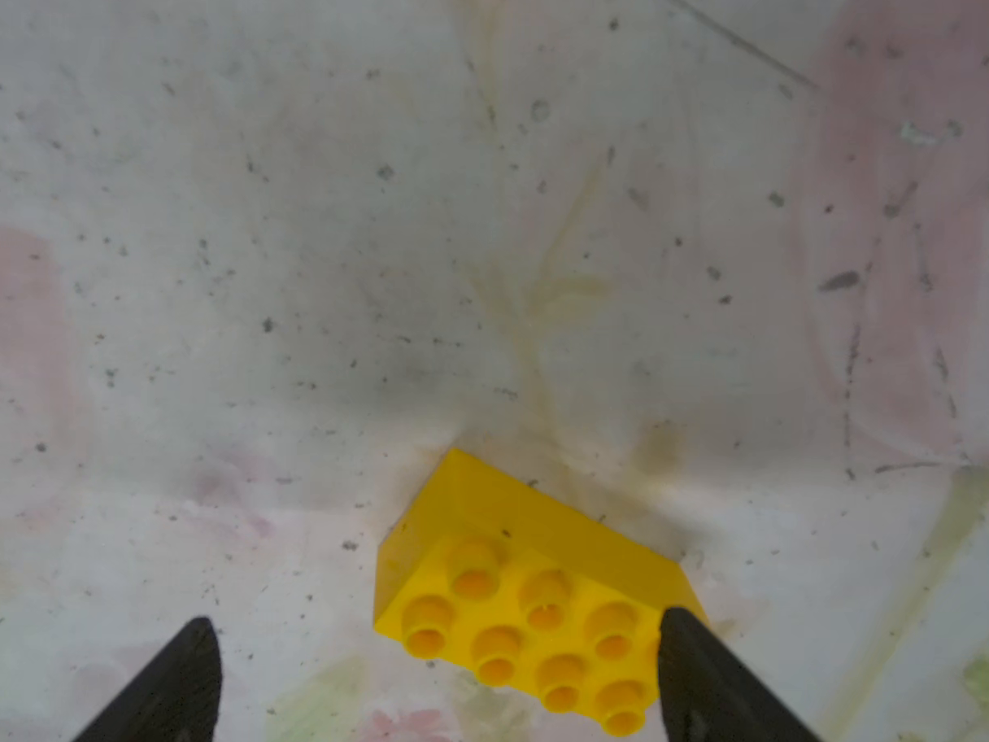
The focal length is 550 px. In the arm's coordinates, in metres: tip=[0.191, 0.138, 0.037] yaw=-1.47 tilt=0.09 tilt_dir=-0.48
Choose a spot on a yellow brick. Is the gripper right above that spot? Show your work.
Yellow brick: at (513, 591)
Where the gripper would land: (434, 606)
Error right in the picture ≈ 0.015 m
Error up in the picture ≈ 0.002 m
Picture right, in the arm's axes = (cos(yaw), sin(yaw)) = (cos(-1.47), sin(-1.47)) = (0.101, -0.995)
Picture up, in the arm's axes = (-sin(yaw), cos(yaw)) = (0.995, 0.101)
Move = error right · picture right + error up · picture up = 0.015 · (0.101, -0.995) + 0.002 · (0.995, 0.101) = (0.004, -0.015) m
Target = tip + move = (0.191, 0.138) + (0.004, -0.015) = (0.195, 0.123) m
Length of the move = √(0.004² + (-0.015)²) = 0.016 m
Lined up (within 0.02 m)? 0.016 < 0.02, so yes
